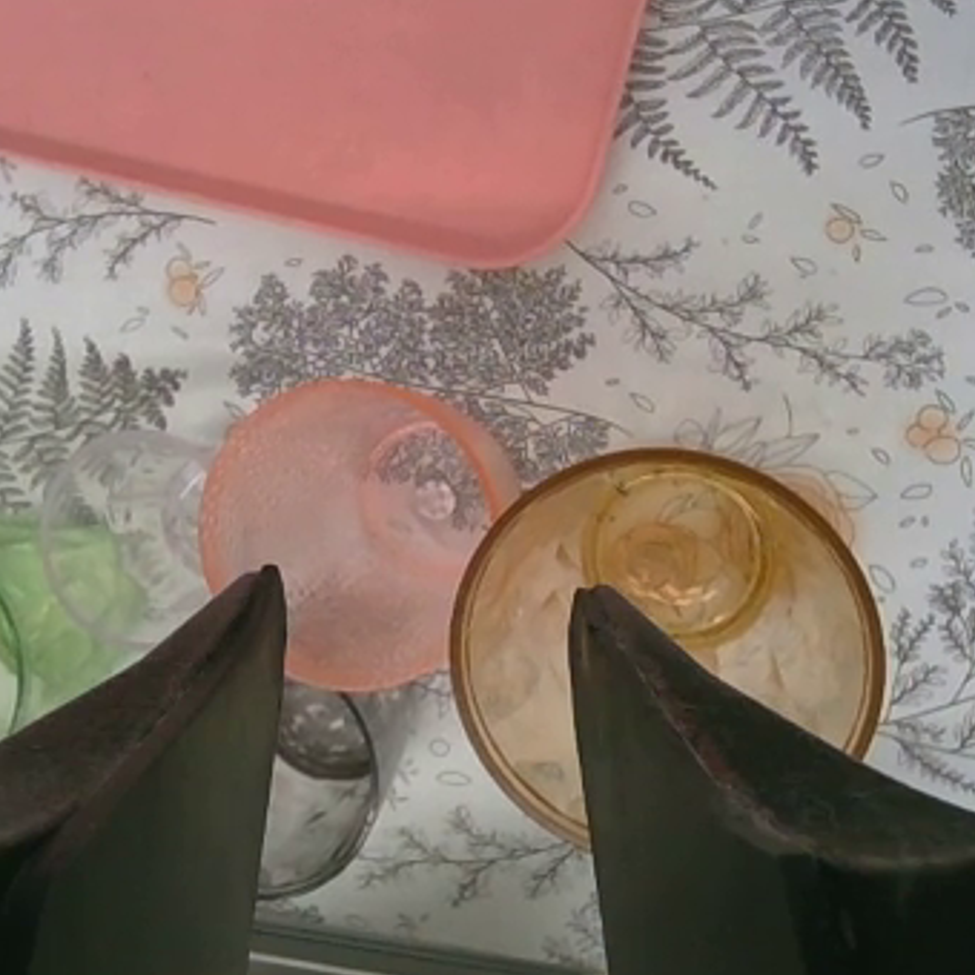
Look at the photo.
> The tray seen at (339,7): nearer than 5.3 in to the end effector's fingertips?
No
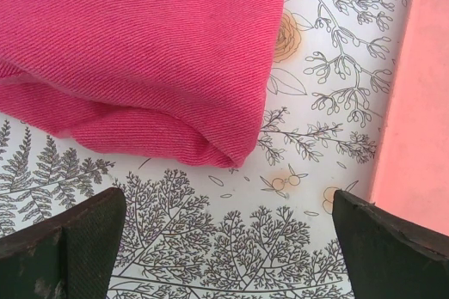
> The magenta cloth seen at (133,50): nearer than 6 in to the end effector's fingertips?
Yes
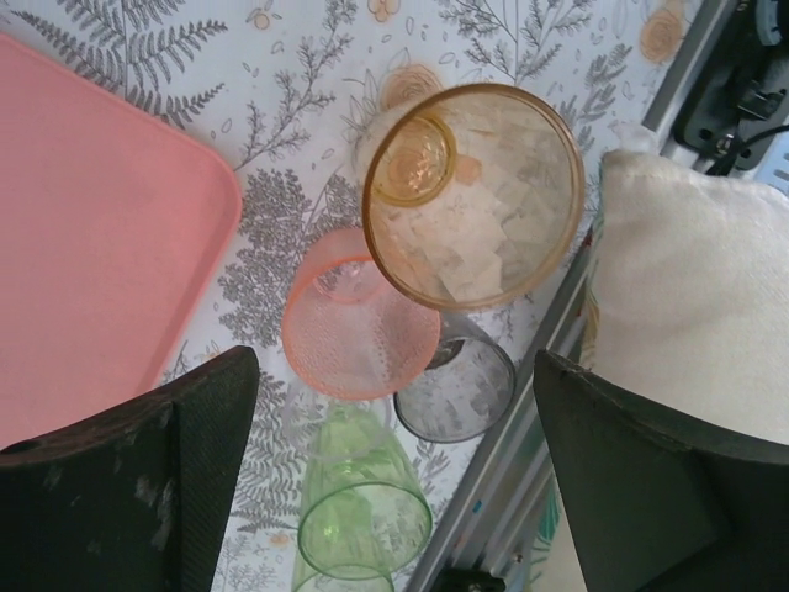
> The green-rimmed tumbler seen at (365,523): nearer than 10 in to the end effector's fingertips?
Yes
